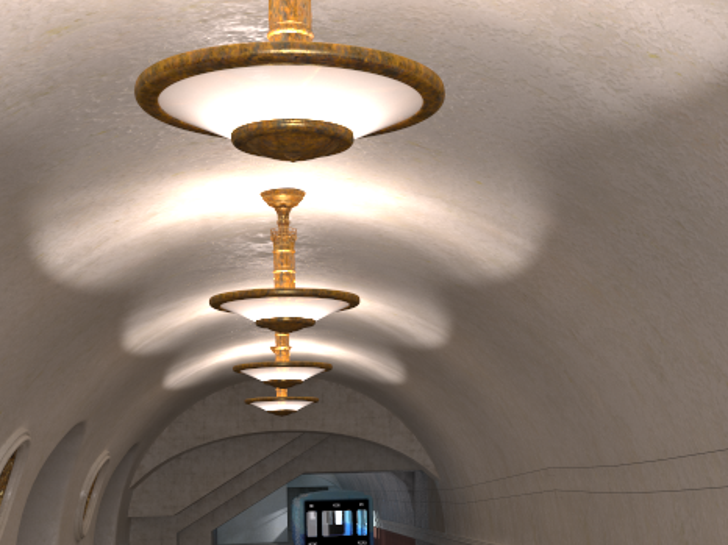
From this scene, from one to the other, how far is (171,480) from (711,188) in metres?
19.0

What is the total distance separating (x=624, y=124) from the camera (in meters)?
6.34

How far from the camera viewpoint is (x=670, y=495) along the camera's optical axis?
9.91 metres

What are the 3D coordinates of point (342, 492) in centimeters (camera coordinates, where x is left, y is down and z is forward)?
(63, 651, 4076)

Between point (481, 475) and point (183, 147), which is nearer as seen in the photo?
point (183, 147)

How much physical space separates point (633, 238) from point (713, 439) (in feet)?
5.67

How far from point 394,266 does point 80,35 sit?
613 cm

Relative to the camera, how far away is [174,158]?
819 cm

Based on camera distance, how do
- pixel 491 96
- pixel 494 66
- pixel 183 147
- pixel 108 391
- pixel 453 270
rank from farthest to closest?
1. pixel 108 391
2. pixel 453 270
3. pixel 183 147
4. pixel 491 96
5. pixel 494 66

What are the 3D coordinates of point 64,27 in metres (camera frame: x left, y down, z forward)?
(1.18, -0.97, 5.74)

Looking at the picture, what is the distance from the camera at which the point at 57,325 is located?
11.0 metres

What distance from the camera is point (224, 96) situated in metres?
4.39

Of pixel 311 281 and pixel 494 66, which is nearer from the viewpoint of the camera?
pixel 494 66

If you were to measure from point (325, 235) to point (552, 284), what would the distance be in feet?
7.08

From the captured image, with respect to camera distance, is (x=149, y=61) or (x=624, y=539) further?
(x=624, y=539)

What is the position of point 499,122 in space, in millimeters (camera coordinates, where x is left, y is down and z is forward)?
(-691, -760, 7121)

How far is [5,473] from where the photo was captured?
1266cm

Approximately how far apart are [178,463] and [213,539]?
9.05 feet

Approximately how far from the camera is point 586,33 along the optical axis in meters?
5.63

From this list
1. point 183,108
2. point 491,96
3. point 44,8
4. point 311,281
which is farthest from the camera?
point 311,281

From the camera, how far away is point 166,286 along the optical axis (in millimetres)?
12162

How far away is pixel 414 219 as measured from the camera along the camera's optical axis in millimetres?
9838

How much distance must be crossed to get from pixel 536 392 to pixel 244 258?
301 cm
